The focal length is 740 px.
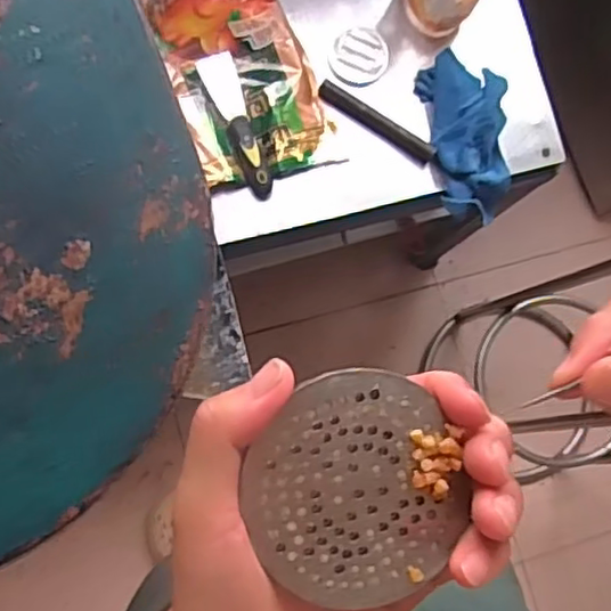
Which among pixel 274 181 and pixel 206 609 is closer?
pixel 206 609

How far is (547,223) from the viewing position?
154.3cm

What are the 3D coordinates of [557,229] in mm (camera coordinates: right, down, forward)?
(514, -151, 1545)

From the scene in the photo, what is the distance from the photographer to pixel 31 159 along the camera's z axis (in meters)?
0.315

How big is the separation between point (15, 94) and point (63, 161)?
0.034 meters

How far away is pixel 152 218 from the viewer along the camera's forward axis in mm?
320

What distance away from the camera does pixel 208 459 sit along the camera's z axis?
0.797 ft

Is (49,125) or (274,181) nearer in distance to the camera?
(49,125)

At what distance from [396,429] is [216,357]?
1.129 feet

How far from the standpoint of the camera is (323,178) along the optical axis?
1021 millimetres

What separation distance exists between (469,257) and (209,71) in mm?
744

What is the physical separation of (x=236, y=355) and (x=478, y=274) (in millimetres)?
1055

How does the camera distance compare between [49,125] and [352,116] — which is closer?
[49,125]

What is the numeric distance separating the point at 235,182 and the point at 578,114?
0.973 metres

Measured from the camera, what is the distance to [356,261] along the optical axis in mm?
1456

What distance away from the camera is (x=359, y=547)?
25.5cm

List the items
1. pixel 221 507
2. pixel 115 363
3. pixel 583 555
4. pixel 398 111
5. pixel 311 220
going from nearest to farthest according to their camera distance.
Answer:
pixel 221 507 → pixel 115 363 → pixel 311 220 → pixel 398 111 → pixel 583 555

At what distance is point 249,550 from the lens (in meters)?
0.244

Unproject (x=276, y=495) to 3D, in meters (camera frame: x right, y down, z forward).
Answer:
(-0.010, 0.066, 0.250)

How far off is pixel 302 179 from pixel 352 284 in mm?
481

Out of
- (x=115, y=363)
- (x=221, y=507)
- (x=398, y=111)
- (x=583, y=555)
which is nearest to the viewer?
(x=221, y=507)

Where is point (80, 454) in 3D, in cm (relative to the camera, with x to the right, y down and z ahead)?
(-9.2, 6.1, 29.3)

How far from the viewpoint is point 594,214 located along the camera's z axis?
1.558 m
